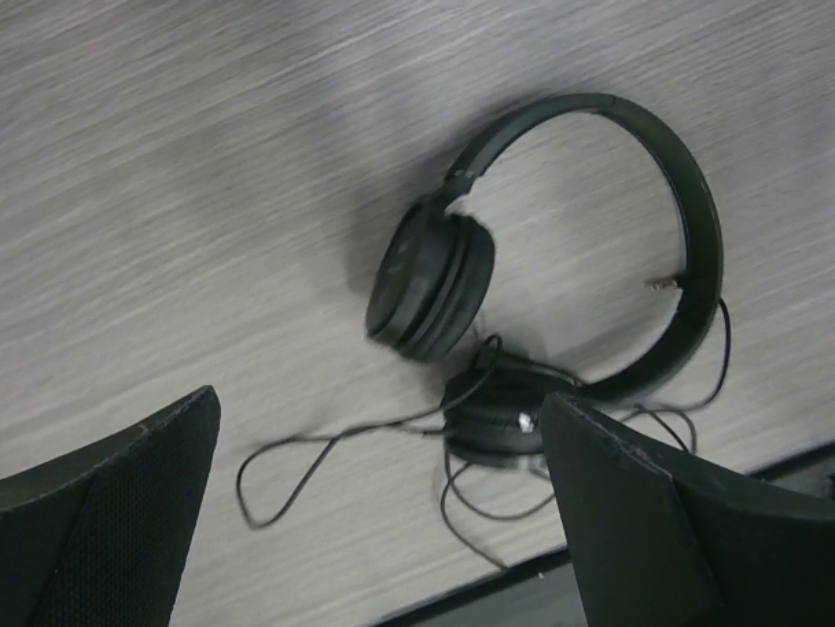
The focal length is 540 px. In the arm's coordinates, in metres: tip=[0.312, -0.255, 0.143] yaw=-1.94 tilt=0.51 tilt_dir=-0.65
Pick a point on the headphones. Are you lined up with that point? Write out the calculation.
Headphones: at (437, 267)
Spot straight below the gripper: (347, 273)
Offset right in the image ≈ 0.030 m
Offset up in the image ≈ 0.018 m
Image right, in the arm's axes = (cos(yaw), sin(yaw)) = (cos(-1.94), sin(-1.94)) = (-0.361, -0.933)
Image up, in the arm's axes = (-sin(yaw), cos(yaw)) = (0.933, -0.361)
Move = offset right × image right + offset up × image up = 0.030 × (-0.361, -0.933) + 0.018 × (0.933, -0.361) = (0.006, -0.034) m
New position = tip + move = (0.312, -0.255) + (0.006, -0.034) = (0.318, -0.289) m
Distance to move = √(0.006² + (-0.034)²) = 0.035 m
Lined up (within 0.02 m)? 0.035 ≥ 0.02, so no
